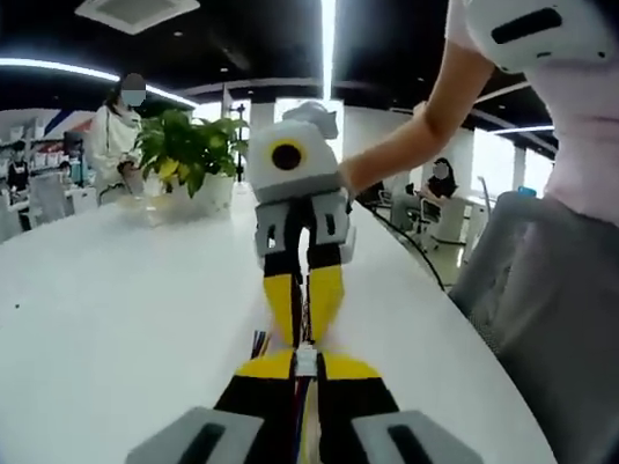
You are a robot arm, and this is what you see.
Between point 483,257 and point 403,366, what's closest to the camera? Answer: point 403,366
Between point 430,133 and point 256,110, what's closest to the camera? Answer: point 430,133
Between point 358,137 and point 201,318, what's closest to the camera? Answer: point 201,318
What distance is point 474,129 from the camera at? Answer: 436.1 cm
